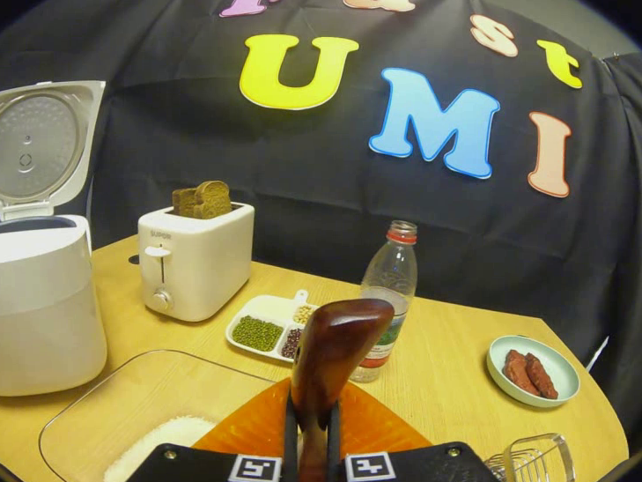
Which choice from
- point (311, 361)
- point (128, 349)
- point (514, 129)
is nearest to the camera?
point (311, 361)

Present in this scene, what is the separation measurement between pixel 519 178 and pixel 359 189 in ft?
1.476

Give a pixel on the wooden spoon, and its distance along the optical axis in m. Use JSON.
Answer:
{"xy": [331, 351], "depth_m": 0.084}

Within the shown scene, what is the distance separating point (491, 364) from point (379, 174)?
537mm

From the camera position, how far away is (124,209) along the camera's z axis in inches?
30.58

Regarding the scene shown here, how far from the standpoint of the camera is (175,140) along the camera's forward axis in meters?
0.718

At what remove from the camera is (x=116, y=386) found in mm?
210

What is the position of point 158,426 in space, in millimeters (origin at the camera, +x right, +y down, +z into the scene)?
(-152, 195, 178)

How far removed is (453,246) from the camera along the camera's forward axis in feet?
2.220

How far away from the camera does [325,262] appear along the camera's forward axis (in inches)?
29.06

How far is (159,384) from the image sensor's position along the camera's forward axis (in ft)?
0.778

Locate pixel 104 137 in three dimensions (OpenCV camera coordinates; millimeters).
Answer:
(-753, -435, 722)

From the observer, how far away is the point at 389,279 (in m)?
0.284

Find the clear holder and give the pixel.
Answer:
(532,468)

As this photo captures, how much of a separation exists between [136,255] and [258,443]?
63.6 centimetres

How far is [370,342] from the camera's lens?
0.282 ft

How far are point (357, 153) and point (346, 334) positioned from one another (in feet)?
2.183

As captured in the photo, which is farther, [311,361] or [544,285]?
[544,285]
